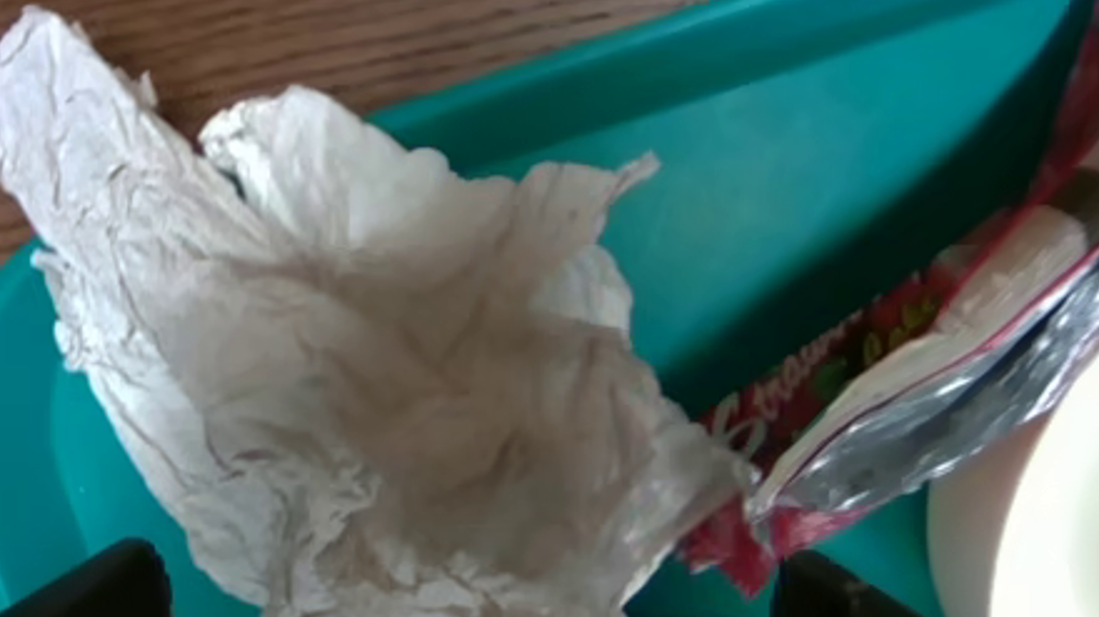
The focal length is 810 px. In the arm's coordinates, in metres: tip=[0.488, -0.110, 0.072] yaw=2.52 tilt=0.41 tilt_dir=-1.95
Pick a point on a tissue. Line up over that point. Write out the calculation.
Tissue: at (423, 460)
Spot straight below the gripper: (487, 496)
Gap right in the image ≈ -0.011 m
Gap up in the image ≈ 0.005 m
Image right, in the arm's axes = (cos(yaw), sin(yaw)) = (cos(2.52), sin(2.52)) = (-0.813, 0.582)
Image up, in the arm's axes = (-sin(yaw), cos(yaw)) = (-0.582, -0.813)
Move = gap right * image right + gap up * image up = -0.011 * (-0.813, 0.582) + 0.005 * (-0.582, -0.813) = (0.006, -0.010) m
New position = tip + move = (0.488, -0.110) + (0.006, -0.010) = (0.494, -0.120) m
Distance to move = sqrt(0.006^2 + (-0.010)^2) = 0.012 m
Lined up before moving (within 0.02 m)? 0.012 < 0.02, so yes
